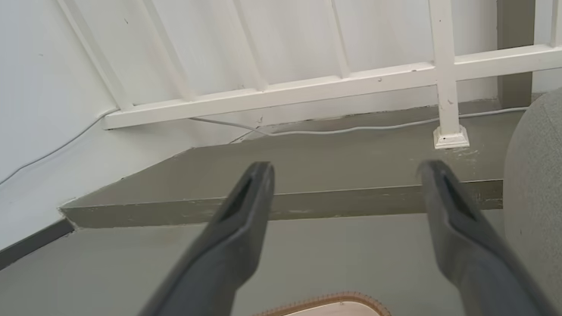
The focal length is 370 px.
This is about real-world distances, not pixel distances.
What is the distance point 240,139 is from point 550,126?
859 millimetres

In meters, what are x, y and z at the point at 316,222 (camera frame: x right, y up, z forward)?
(0.078, -0.139, 0.803)

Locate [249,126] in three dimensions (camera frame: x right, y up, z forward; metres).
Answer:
(-0.082, 0.085, 1.033)

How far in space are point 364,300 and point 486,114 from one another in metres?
0.597

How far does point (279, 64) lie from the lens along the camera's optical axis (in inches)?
41.33

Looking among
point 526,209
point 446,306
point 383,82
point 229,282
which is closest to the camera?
point 229,282

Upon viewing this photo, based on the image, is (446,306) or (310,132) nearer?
(446,306)

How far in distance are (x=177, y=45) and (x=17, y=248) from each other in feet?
2.219

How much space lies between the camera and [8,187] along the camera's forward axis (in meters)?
0.997

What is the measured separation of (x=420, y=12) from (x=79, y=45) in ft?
2.698

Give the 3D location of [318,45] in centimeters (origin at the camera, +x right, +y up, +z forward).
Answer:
(10.2, 30.4, 98.5)

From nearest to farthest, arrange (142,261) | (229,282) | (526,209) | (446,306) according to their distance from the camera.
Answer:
(229,282) < (526,209) < (446,306) < (142,261)

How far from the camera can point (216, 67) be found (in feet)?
3.662

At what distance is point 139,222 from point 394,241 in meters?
0.650

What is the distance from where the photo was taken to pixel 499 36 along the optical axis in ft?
2.559

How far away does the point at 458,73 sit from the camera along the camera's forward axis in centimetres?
67.0

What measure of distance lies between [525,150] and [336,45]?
43.7 centimetres

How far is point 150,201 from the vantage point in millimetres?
958

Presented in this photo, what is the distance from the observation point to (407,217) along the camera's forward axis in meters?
0.724

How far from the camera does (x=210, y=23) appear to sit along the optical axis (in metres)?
1.044

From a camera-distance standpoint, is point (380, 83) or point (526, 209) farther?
point (380, 83)

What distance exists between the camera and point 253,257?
0.088 meters

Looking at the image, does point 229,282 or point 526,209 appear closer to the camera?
point 229,282
